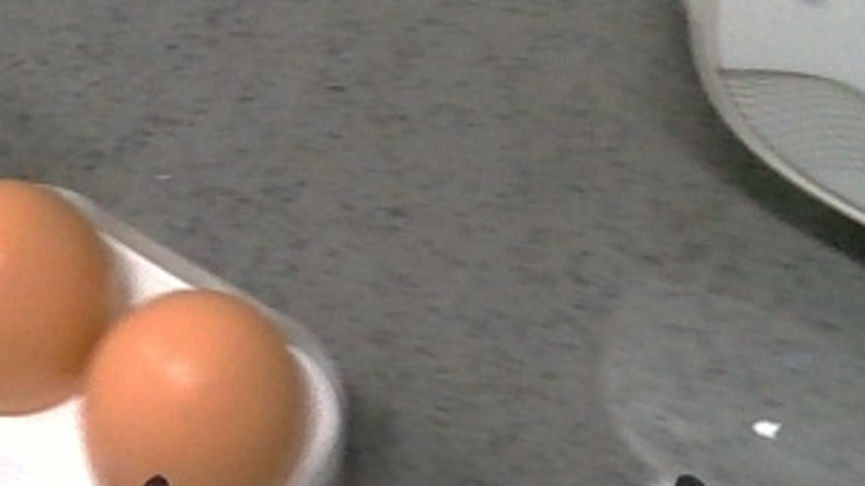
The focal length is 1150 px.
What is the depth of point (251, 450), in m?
0.202
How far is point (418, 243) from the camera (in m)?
0.277
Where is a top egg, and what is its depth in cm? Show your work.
Location: (7, 271)
Edge pixels: (12, 182), (12, 412)
Span in the image = 412 - 182 = 230 px
True span ≈ 4.5 cm
Depth = focal length * true span / span in the image = 1150 * 4.5 / 230 = 22.5 cm
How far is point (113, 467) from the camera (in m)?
0.203
